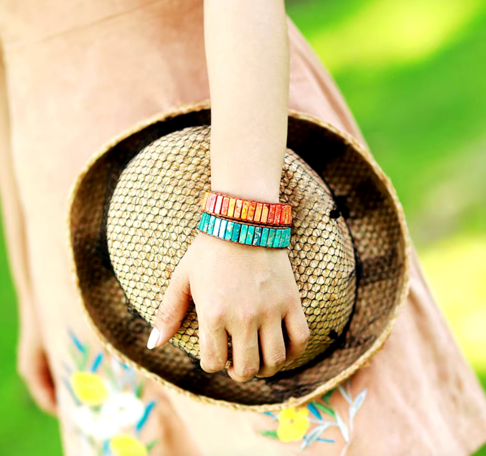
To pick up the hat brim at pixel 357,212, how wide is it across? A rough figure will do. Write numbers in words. Eleven inches.
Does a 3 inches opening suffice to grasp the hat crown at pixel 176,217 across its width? No.
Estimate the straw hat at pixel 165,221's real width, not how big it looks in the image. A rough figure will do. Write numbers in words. Eleven inches.
